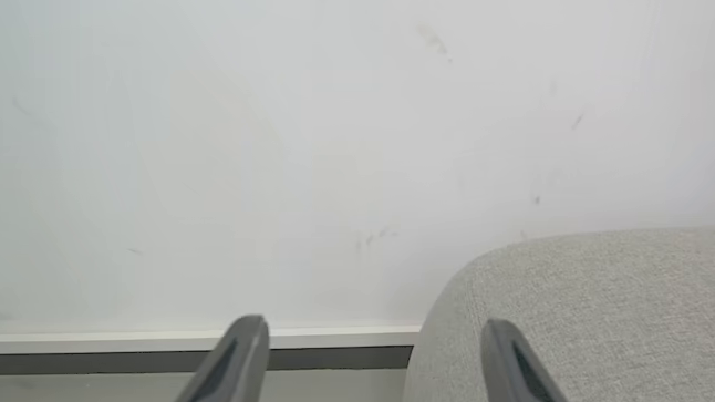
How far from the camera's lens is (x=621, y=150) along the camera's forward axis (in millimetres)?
602

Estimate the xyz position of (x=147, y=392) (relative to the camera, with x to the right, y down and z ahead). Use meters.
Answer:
(-0.283, 0.255, 0.707)

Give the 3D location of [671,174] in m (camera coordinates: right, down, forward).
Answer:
(0.356, -0.031, 0.613)

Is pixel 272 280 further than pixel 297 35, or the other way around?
pixel 272 280

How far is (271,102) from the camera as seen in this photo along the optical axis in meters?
0.585

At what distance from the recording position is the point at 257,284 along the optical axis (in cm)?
68.2

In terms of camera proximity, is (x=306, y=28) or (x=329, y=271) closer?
(x=306, y=28)

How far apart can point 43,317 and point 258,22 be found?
0.473m

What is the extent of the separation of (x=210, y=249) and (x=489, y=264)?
0.392m

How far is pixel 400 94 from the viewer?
22.85 inches

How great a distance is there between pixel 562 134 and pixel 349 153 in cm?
23.1

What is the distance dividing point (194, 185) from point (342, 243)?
17.9cm

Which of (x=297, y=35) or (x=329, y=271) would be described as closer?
(x=297, y=35)

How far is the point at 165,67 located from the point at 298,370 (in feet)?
1.353

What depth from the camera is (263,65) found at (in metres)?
0.570

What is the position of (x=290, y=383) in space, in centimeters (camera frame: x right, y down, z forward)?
(-9.3, 24.8, 71.7)

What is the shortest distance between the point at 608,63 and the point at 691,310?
14.08 inches

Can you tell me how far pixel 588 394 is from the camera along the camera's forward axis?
241 millimetres

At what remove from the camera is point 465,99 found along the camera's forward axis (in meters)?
0.581

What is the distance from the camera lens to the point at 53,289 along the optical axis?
0.687m

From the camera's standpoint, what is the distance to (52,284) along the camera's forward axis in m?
0.683
